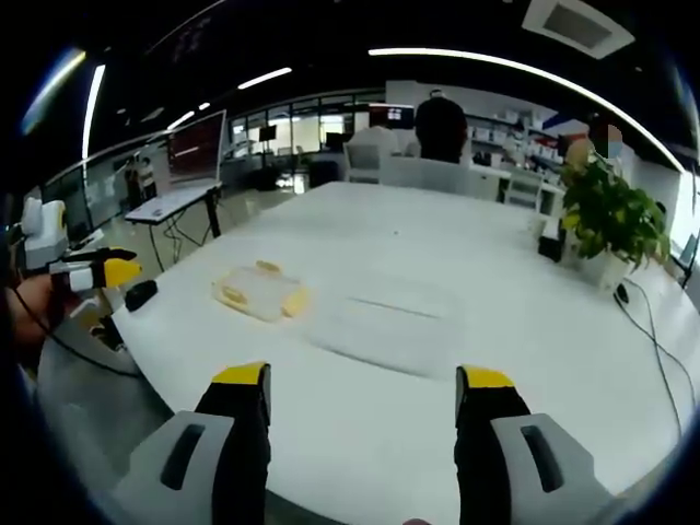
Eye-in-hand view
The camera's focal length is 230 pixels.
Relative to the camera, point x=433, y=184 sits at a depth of 42.8 inches.
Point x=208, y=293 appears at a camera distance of 14.9 inches.
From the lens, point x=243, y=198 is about 158.1 inches away.
